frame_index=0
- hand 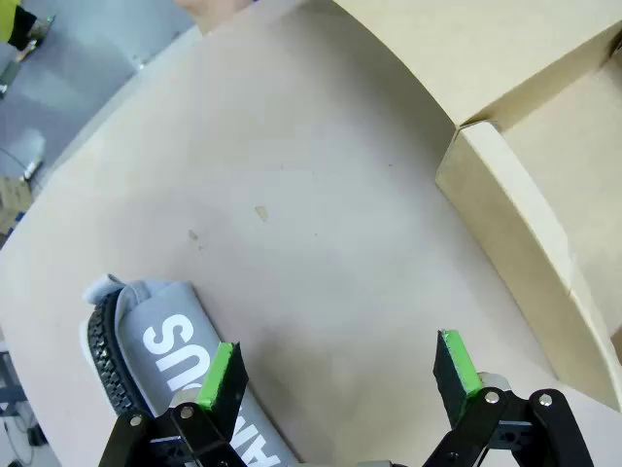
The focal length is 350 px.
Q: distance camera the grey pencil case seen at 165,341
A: 8.7 inches.
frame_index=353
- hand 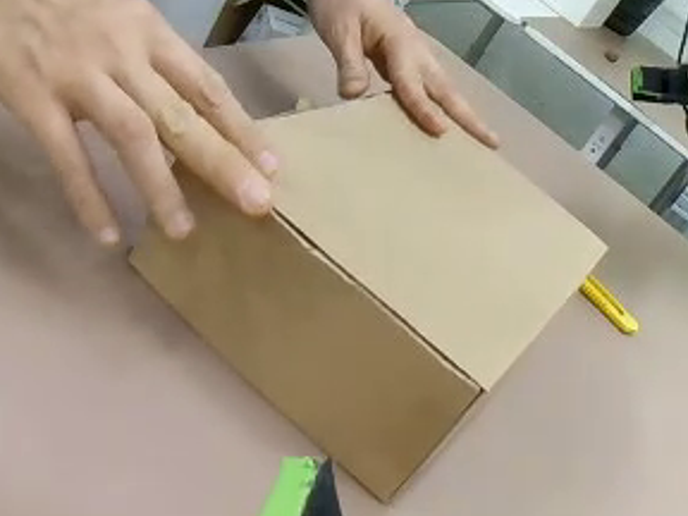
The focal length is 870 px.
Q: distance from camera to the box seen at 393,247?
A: 16.3 inches.
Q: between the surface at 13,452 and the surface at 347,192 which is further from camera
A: The surface at 347,192.
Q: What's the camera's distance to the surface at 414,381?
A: 14.5 inches.
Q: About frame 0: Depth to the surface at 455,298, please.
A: 8.9 inches.
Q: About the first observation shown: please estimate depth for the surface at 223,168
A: 10.8 inches.
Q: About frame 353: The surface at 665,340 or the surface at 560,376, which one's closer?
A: The surface at 560,376.
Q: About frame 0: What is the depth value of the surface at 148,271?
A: 10.8 inches.
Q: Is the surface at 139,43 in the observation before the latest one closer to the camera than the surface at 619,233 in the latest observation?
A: No.
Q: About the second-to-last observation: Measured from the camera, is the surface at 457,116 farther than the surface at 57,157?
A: No.
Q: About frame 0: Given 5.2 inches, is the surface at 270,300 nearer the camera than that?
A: No.
